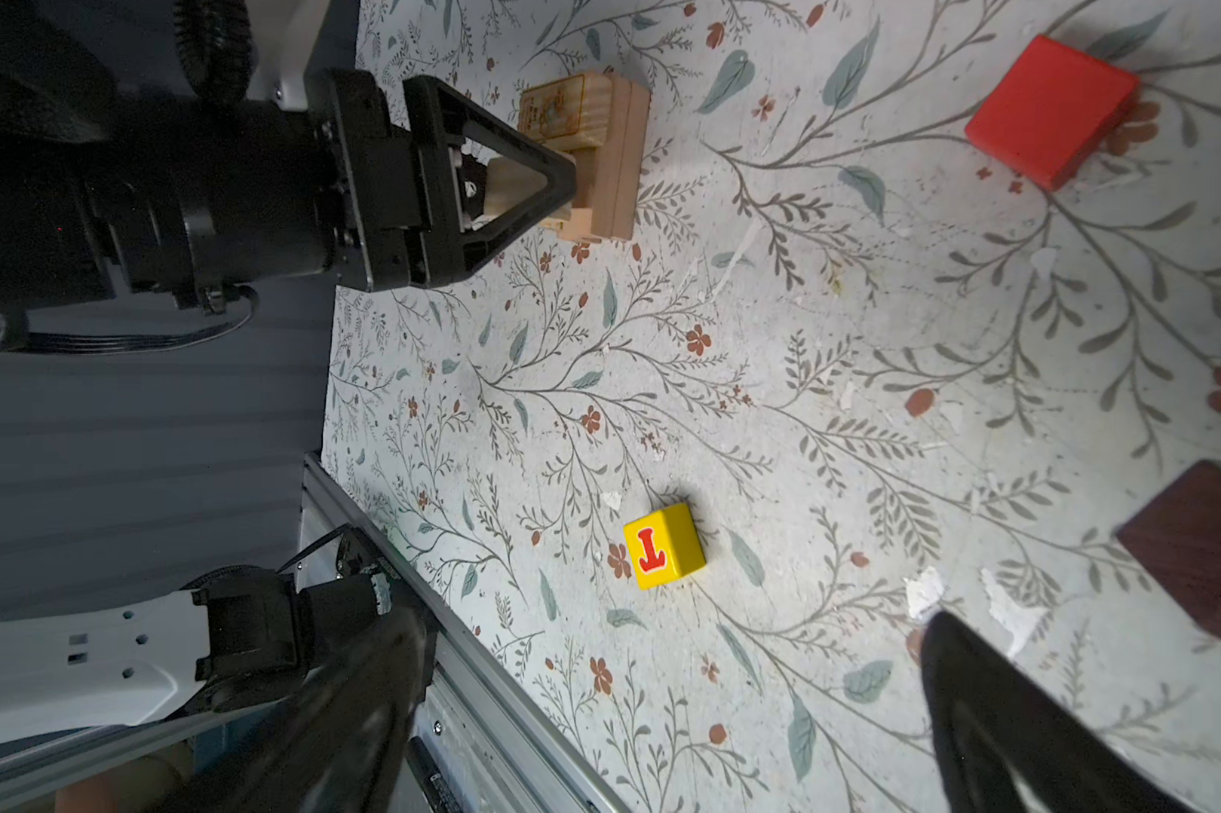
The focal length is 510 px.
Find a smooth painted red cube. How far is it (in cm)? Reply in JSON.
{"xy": [1061, 99], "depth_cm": 14.3}
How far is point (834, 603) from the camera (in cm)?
19.7
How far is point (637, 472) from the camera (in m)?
0.270
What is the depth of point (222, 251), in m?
0.157
